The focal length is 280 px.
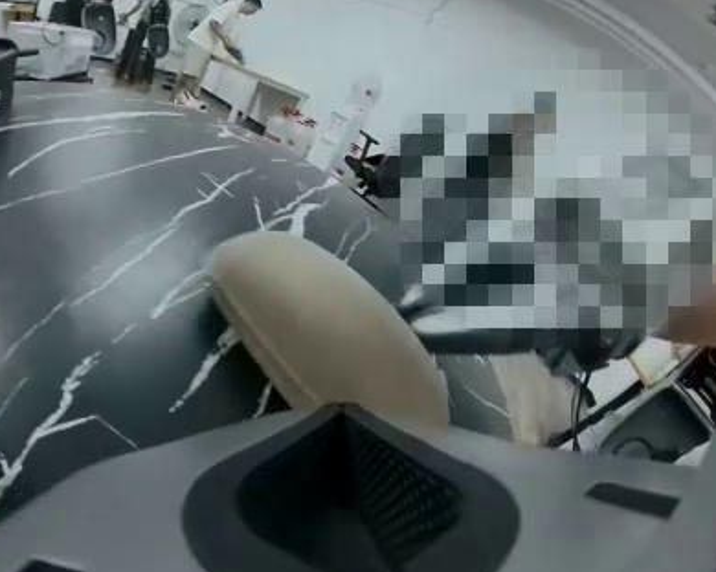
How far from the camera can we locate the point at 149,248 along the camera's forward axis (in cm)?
15.6

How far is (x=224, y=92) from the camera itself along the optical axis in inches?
137.49

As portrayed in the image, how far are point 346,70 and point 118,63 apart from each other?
10.692ft

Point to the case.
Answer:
(324, 330)

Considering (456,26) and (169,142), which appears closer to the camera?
(169,142)

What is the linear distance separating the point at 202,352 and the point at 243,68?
3.13 m

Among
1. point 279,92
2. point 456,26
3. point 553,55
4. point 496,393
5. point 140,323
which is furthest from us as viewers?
point 279,92

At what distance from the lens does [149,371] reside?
0.11 metres

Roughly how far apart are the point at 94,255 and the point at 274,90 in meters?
4.15

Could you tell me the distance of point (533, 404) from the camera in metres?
1.82

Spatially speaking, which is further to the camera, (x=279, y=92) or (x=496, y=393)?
(x=279, y=92)

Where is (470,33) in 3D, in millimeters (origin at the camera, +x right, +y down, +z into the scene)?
(1174, -2470, 2055)

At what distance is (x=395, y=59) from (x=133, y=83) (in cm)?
342.4

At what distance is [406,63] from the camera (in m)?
2.40

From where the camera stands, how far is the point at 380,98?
103.86 inches

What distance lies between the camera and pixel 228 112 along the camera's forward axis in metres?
3.27

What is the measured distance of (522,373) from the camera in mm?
2094

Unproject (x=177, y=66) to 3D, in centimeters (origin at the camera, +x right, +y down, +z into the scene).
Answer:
(-320.4, -396.5, 353.7)
